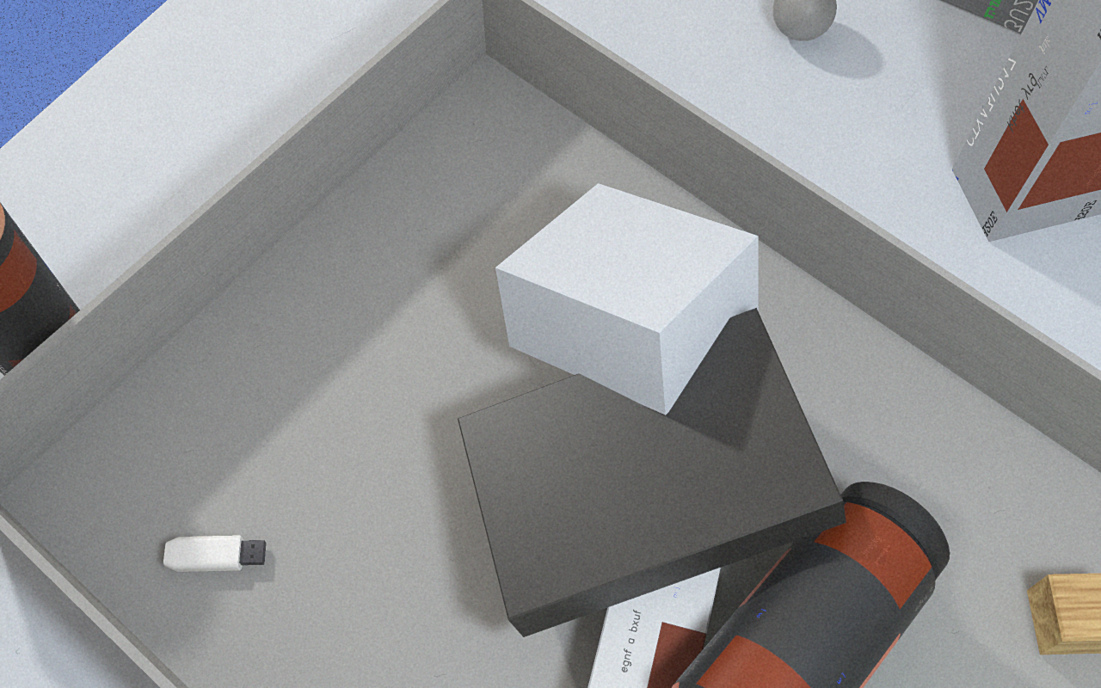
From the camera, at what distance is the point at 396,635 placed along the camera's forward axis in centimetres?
60.9

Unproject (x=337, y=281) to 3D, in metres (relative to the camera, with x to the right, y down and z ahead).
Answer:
(-0.123, -0.036, 0.700)

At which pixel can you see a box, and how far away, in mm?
(645, 482), 565 mm

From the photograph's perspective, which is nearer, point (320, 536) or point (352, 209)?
point (320, 536)

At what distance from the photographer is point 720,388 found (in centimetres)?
58.0

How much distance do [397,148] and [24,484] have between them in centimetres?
28.6

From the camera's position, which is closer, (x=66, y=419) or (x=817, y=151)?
(x=66, y=419)

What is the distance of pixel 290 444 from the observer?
65.5 centimetres

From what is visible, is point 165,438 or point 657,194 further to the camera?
point 657,194

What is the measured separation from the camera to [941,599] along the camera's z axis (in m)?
0.62

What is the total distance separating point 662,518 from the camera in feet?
1.82

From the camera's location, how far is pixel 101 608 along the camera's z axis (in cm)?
57.3

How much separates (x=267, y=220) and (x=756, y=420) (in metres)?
0.30

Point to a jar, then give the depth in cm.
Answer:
(831, 600), 53.0 cm

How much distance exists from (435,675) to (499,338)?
0.19 metres

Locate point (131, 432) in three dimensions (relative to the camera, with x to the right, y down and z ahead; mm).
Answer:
(-228, 48, 658)

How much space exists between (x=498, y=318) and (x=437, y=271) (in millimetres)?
48

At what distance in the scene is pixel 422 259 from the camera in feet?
2.32

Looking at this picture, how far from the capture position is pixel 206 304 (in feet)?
2.26
